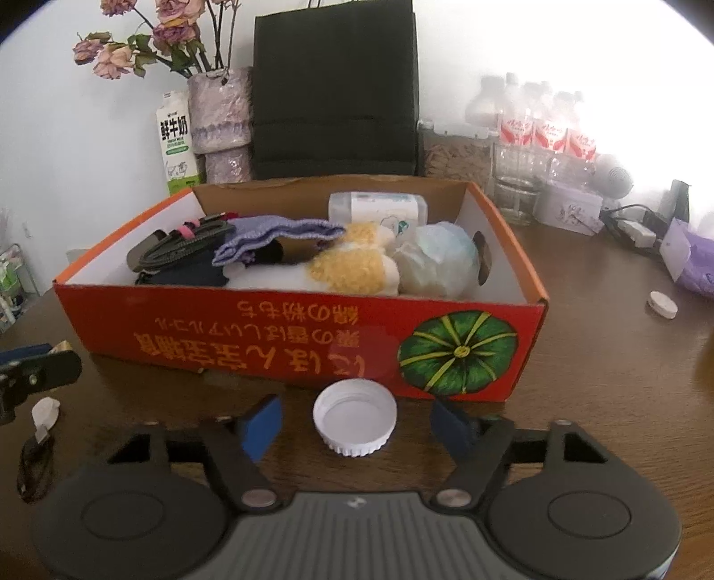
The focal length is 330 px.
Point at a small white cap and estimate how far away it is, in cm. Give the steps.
Location: (355, 412)
Opposite edges: (320, 434), (393, 397)
Apparent size = √((393 - 320)² + (434 - 397)²) = 82 px
Real size ≈ 4.1 cm
Depth = focal length × real size / apparent size = 330 × 4.1 / 82 = 16.5 cm
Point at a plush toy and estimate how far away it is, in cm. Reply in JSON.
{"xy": [355, 264], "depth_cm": 19.2}
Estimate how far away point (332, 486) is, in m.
0.143
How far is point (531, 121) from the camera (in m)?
0.399
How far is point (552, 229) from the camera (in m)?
0.399
